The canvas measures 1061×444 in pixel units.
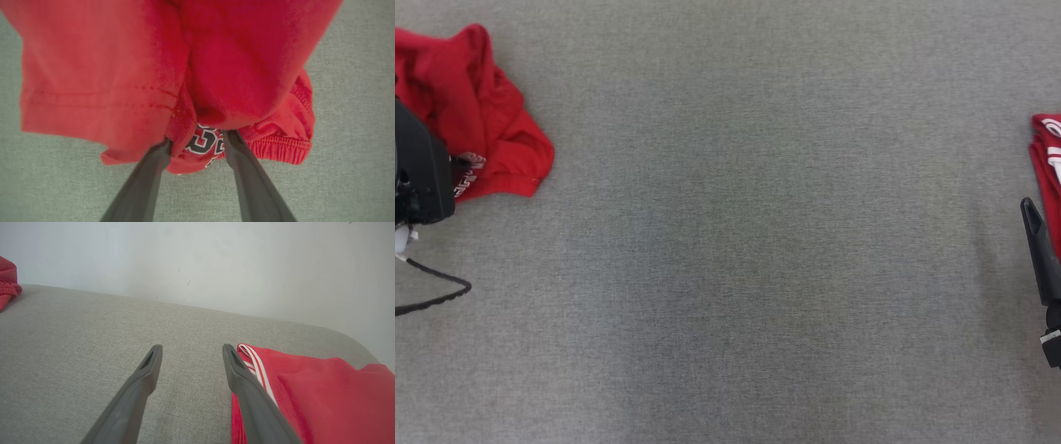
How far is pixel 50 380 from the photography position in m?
0.165

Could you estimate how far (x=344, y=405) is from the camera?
13.1 centimetres

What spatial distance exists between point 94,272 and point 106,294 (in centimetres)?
26.5

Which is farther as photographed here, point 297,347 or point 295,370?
point 297,347

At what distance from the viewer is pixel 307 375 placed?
161 millimetres

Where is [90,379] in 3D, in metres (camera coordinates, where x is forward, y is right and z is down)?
(0.169, -0.121, 0.053)

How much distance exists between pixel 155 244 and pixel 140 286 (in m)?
0.154

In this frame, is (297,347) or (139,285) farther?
(139,285)

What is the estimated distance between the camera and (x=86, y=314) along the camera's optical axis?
0.274 metres

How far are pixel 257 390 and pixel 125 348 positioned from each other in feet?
0.622

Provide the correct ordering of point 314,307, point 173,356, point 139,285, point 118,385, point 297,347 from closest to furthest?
point 118,385 < point 173,356 < point 297,347 < point 314,307 < point 139,285

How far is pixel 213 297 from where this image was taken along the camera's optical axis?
49.3 centimetres

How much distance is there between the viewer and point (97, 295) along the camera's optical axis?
0.351m

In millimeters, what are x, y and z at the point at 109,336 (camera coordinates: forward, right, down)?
(229, -133, 6)

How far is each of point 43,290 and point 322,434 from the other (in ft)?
1.852

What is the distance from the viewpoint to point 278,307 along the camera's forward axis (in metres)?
0.464

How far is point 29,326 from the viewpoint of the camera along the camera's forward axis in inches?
9.28

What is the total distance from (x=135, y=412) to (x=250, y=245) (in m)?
0.441

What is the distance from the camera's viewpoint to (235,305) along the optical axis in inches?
19.40

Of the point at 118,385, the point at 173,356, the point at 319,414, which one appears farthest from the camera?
the point at 173,356

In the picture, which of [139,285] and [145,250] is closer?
[145,250]

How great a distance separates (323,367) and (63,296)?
0.487 metres

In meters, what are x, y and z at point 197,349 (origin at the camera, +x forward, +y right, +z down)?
(0.220, 0.001, 0.025)
